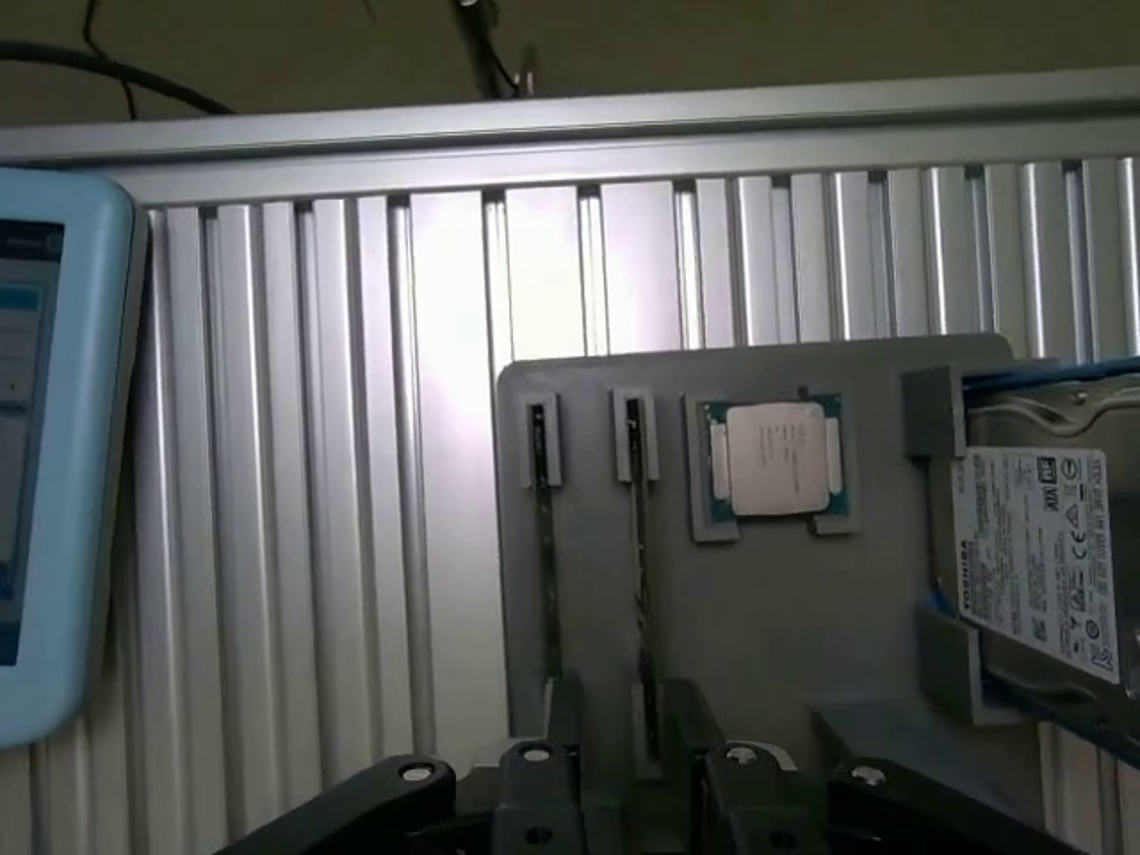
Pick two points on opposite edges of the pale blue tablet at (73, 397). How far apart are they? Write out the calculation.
Real size ~ 20.2 cm
Opposite edges: (73, 173), (73, 718)
Size in the image = 718 - 173 = 545 px
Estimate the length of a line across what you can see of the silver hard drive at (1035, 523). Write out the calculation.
Real size ~ 10.8 cm
Opposite edges: (1035, 374), (1035, 715)
Size in the image = 715 - 374 = 341 px
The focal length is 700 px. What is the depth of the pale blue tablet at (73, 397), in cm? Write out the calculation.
Distance from the camera = focal length * real size / size in the image = 700 * 20.2 / 545 = 25.9 cm
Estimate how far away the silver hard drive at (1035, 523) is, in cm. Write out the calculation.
Distance from the camera = focal length * real size / size in the image = 700 * 10.8 / 341 = 22.2 cm
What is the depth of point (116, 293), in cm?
26.0
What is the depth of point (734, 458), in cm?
26.7
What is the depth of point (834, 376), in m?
0.281
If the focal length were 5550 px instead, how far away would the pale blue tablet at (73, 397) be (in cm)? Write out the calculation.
Distance from the camera = focal length * real size / size in the image = 5550 * 20.2 / 545 = 205.7 cm
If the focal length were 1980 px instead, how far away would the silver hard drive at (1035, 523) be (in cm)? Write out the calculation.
Distance from the camera = focal length * real size / size in the image = 1980 * 10.8 / 341 = 62.7 cm
